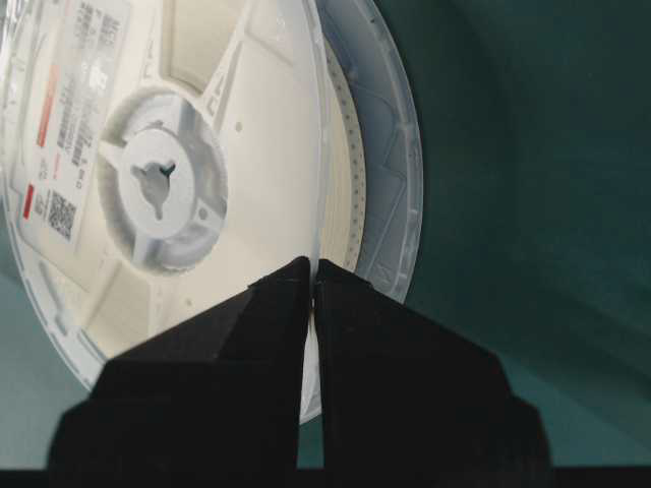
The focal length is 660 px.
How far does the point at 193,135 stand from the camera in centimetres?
20.4

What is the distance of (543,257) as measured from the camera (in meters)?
0.156

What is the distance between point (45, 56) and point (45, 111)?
0.020 m

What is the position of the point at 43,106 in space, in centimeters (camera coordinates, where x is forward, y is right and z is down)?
(24.4, -10.3, -5.4)

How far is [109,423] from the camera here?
0.077 m

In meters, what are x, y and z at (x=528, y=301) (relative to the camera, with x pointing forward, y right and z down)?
(0.160, 0.050, 0.012)

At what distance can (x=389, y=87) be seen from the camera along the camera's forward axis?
0.167 m

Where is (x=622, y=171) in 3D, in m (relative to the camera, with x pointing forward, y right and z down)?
(0.143, 0.065, -0.018)

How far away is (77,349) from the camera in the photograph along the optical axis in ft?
0.827

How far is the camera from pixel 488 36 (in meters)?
0.154

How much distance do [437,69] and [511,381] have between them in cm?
8.0

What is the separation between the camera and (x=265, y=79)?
0.583ft

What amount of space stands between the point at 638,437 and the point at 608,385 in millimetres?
13

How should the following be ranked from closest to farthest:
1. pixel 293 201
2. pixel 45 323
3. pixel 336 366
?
pixel 336 366 < pixel 293 201 < pixel 45 323

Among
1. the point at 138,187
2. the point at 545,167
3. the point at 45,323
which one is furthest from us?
the point at 45,323

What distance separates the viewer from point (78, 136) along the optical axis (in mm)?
235

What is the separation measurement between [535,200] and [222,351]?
93mm

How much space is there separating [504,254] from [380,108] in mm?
48

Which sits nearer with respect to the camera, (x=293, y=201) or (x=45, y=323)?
(x=293, y=201)

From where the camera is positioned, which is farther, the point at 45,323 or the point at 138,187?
the point at 45,323

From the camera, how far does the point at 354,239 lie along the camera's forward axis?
0.176m

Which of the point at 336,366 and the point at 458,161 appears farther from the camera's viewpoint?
the point at 458,161

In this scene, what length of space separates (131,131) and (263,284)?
4.51 inches
